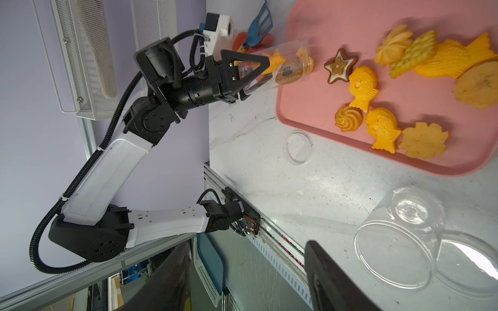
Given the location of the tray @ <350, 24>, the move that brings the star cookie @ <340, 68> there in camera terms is 0.5 in to the right, 2.4 in up and 0.3 in back.
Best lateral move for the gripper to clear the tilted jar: left.
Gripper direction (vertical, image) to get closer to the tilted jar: up.
